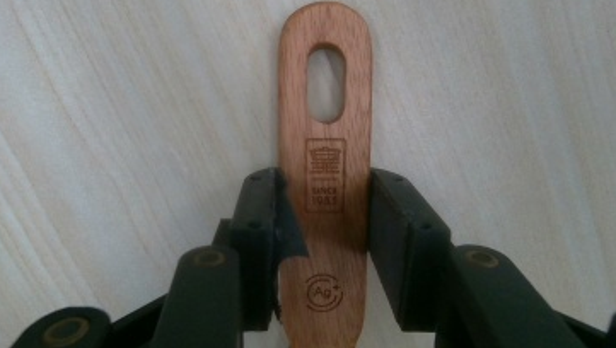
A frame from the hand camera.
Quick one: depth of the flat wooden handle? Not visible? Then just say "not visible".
Approx. 0.089m.

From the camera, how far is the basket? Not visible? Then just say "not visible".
not visible

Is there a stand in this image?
No.

